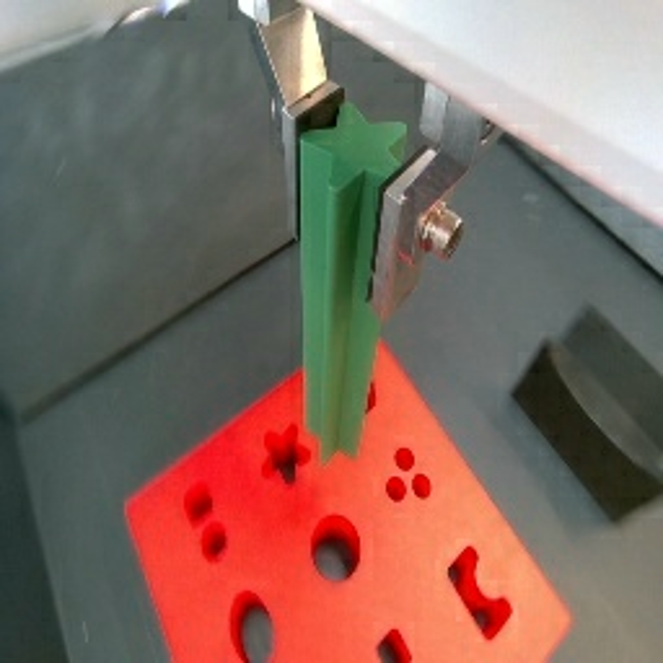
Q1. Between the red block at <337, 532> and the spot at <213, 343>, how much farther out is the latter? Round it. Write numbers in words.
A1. Ten centimetres.

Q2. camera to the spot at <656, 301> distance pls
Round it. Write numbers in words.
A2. Forty-six centimetres.

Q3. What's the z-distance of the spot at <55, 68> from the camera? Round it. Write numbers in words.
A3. Thirty-six centimetres.

